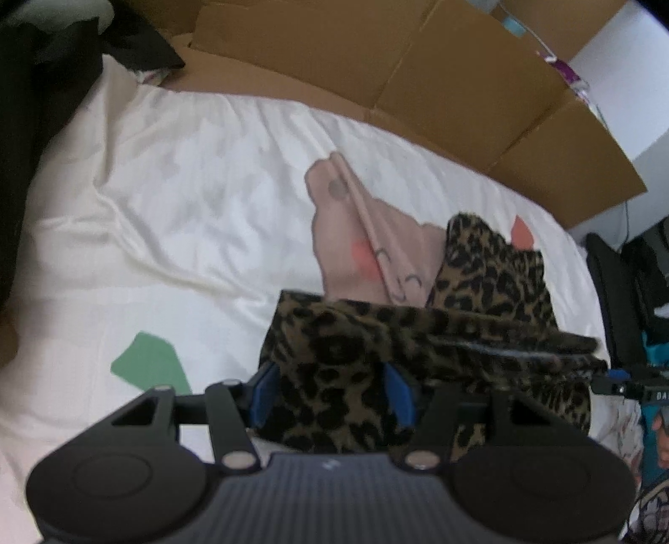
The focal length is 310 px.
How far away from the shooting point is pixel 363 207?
26.0 centimetres

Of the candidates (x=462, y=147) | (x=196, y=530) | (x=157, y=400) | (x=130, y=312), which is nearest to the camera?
(x=196, y=530)

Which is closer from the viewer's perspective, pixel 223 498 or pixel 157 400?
pixel 223 498

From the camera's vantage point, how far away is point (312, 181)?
268mm

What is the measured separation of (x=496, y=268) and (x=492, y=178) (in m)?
0.269

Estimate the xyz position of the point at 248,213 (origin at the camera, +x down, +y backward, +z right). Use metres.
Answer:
(-0.045, -0.228, -0.065)

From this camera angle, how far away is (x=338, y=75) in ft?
1.214

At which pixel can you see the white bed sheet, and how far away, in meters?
(187, 234), 0.201 meters

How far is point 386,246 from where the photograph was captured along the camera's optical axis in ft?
0.833

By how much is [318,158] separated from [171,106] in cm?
15.9

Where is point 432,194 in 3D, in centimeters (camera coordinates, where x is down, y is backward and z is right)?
(-8.8, -33.0, 11.0)

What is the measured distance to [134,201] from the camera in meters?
0.191

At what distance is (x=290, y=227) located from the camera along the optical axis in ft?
0.779

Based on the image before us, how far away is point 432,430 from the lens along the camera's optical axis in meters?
0.066

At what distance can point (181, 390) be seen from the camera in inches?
6.32

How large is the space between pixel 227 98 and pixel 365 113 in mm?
198

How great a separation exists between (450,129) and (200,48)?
15.30 inches

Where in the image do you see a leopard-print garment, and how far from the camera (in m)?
[482, 293], 0.236 m

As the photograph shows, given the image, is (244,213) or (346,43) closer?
(244,213)
